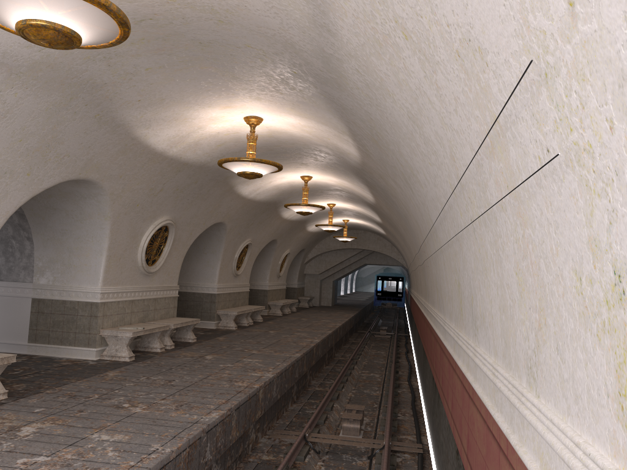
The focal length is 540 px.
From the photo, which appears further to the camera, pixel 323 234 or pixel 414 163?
pixel 323 234

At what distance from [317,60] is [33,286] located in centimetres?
714

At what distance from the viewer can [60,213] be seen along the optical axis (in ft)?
30.0

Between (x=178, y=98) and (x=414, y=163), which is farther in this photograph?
(x=178, y=98)

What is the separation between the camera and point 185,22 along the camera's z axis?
5271 mm

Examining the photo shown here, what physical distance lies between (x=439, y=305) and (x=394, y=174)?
177cm

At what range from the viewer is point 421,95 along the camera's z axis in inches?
123

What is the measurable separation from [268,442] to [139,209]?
4603 millimetres

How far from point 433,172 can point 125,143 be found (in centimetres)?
533

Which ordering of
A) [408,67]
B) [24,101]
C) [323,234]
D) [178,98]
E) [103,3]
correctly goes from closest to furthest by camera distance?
[408,67] → [103,3] → [24,101] → [178,98] → [323,234]

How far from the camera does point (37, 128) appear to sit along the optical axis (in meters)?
6.38

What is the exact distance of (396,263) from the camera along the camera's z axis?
2932 centimetres

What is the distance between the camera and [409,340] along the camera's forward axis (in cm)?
2402

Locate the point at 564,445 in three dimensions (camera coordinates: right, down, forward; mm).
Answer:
(718, 601, 1550)

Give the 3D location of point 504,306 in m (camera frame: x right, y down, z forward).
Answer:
(0.87, 0.33, 2.48)

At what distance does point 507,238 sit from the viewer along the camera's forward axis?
2.22 metres

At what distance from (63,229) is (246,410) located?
15.4ft

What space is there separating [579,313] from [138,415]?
5486 mm

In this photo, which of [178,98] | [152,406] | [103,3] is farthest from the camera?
[178,98]

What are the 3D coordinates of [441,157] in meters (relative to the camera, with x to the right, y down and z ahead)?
(0.81, -0.49, 3.44)

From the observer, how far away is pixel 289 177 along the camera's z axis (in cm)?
1323

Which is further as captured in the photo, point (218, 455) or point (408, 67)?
point (218, 455)

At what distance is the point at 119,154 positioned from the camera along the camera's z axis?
8.04 m
